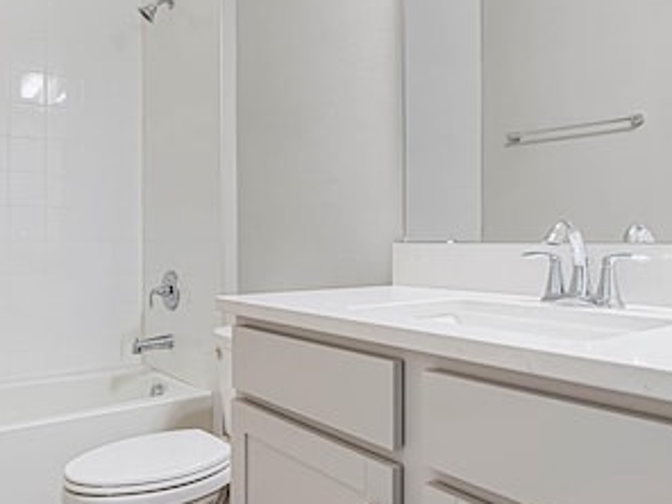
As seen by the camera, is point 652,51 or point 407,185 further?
point 407,185

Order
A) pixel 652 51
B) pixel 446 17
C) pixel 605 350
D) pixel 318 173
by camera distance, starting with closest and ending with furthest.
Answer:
1. pixel 605 350
2. pixel 652 51
3. pixel 446 17
4. pixel 318 173

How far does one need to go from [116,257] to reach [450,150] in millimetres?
1758

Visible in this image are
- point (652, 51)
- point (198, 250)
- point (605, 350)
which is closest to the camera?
point (605, 350)

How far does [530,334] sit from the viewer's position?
3.76ft

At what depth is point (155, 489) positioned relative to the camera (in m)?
1.55

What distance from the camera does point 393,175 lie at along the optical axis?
171 centimetres

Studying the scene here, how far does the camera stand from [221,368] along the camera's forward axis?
79.4 inches

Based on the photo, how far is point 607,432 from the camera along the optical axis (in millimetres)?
657

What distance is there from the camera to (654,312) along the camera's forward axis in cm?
112

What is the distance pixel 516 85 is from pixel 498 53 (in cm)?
9

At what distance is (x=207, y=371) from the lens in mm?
2379

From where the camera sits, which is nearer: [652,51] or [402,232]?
[652,51]

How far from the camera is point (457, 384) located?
827 millimetres

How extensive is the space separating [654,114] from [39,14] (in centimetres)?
238

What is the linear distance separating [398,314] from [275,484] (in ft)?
1.25

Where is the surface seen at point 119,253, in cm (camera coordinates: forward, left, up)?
(279, 95, 0)

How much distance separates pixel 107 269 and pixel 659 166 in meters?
2.24

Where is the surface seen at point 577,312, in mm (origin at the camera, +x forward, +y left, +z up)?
(1123, -416, -103)

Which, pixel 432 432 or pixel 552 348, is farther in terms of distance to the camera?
pixel 432 432

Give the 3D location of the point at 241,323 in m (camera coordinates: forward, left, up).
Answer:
(1.29, 0.19, -0.14)

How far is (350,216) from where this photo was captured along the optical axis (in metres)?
1.83

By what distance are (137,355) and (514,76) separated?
208 centimetres
